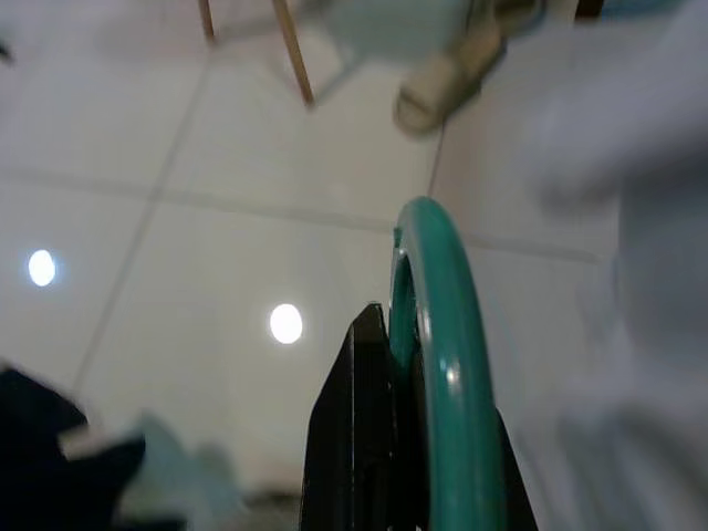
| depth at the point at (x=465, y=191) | 0.815 m |
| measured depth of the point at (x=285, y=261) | 0.846 m |
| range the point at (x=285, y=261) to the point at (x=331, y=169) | 0.205 m |
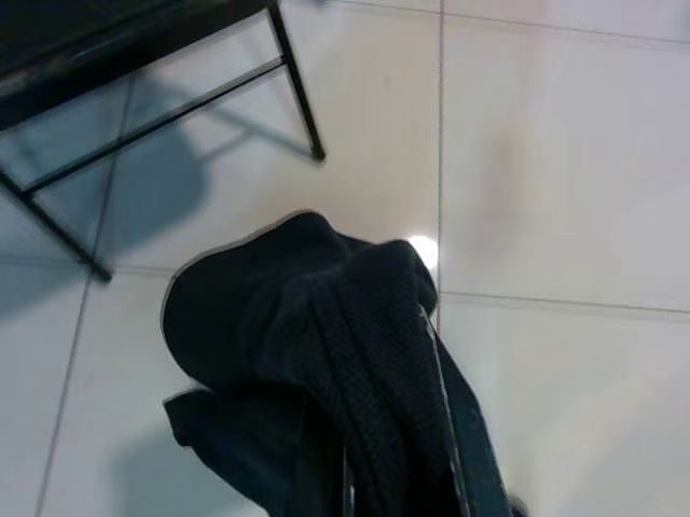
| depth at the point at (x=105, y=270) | 0.713 m |
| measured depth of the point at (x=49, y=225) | 0.621 m |
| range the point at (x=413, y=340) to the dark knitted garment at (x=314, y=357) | 0.017 m |
